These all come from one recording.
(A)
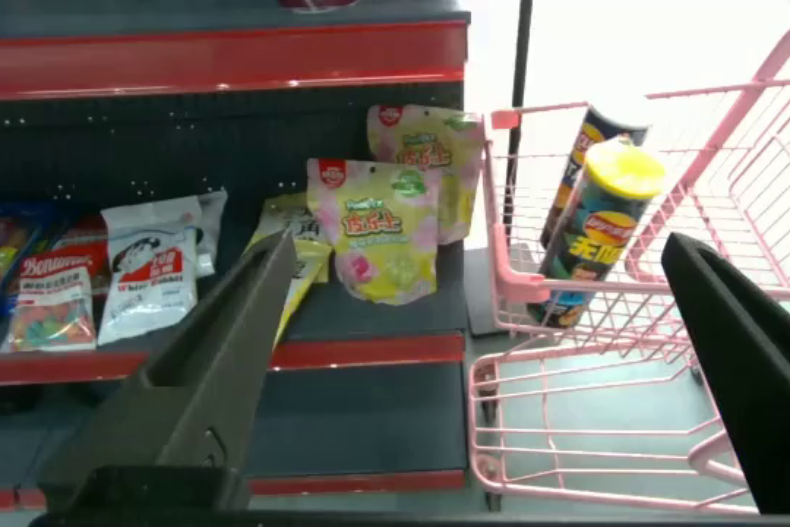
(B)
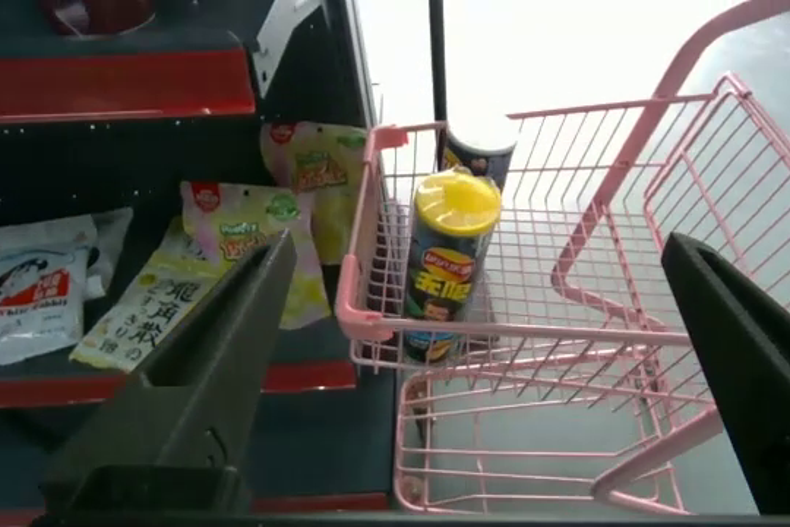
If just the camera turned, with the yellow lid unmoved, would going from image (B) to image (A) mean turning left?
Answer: yes
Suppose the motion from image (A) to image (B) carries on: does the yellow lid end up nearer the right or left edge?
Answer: left
